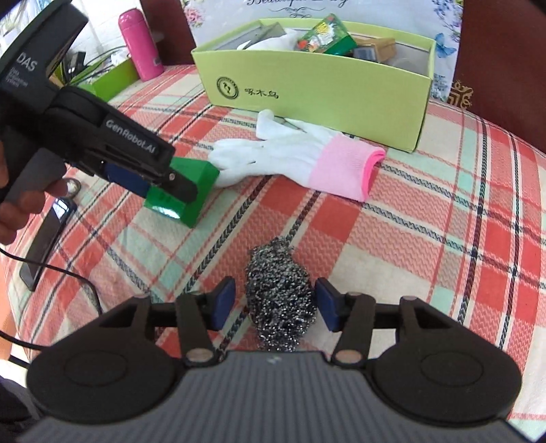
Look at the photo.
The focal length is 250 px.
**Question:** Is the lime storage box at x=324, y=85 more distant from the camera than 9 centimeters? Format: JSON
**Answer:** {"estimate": true}

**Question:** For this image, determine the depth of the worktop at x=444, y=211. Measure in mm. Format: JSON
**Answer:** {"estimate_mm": 191}

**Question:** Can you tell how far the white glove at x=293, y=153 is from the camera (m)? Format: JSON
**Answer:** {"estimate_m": 0.237}

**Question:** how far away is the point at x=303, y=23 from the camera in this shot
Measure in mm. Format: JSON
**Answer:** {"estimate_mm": 289}

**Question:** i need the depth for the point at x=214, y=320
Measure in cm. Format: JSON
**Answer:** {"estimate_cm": 8.8}

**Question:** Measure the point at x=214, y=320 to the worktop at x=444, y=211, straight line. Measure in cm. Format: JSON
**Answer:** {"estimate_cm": 20.7}

